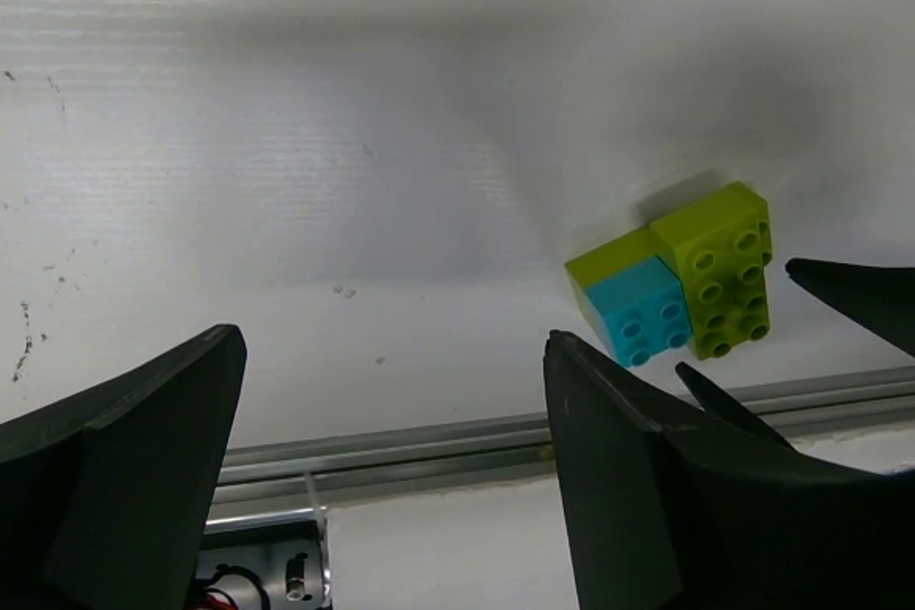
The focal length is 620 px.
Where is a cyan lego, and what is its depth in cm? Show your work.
Pixel: (637, 309)
Opposite edges: (621, 271), (657, 354)
Apparent span = √((657 - 621)² + (354 - 271)²) = 90 px
True span ≈ 3.5 cm
Distance from the camera = focal length · true span / apparent span = 620 · 3.5 / 90 = 24.1 cm
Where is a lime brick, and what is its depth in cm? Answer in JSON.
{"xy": [714, 243], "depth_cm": 21.9}
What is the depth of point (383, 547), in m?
0.339
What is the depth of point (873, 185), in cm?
26.8
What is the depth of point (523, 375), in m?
0.293
